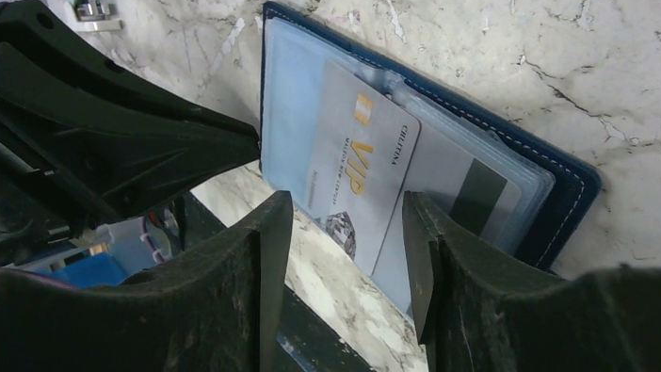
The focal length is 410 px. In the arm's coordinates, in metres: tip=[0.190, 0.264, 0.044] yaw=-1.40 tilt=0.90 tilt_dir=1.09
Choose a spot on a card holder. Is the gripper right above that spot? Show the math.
Card holder: at (576, 187)
Where the gripper would land: (386, 181)
Gap right in the picture ≈ 0.066 m
Gap up in the picture ≈ 0.017 m
Picture right, in the arm's axes = (cos(yaw), sin(yaw)) = (cos(-1.40), sin(-1.40)) = (0.170, -0.985)
Picture up, in the arm's axes = (-sin(yaw), cos(yaw)) = (0.985, 0.170)
Move = gap right × picture right + gap up × picture up = 0.066 × (0.170, -0.985) + 0.017 × (0.985, 0.170) = (0.028, -0.062) m
New position = tip + move = (0.190, 0.264) + (0.028, -0.062) = (0.218, 0.202) m
Length of the move = √(0.028² + (-0.062)²) = 0.068 m
Lined up (within 0.02 m)? 0.068 ≥ 0.02, so no
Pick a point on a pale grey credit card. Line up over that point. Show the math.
Pale grey credit card: at (368, 131)
Where the gripper would land: (386, 181)
Gap right in the picture ≈ -0.010 m
Gap up in the picture ≈ 0.018 m
Picture right, in the arm's axes = (cos(yaw), sin(yaw)) = (cos(-1.40), sin(-1.40)) = (0.170, -0.985)
Picture up, in the arm's axes = (-sin(yaw), cos(yaw)) = (0.985, 0.170)
Move = gap right × picture right + gap up × picture up = -0.010 × (0.170, -0.985) + 0.018 × (0.985, 0.170) = (0.016, 0.013) m
New position = tip + move = (0.190, 0.264) + (0.016, 0.013) = (0.206, 0.277) m
Length of the move = √(0.016² + 0.013²) = 0.021 m
Already lined up (within 0.02 m)? 0.021 ≥ 0.02, so no
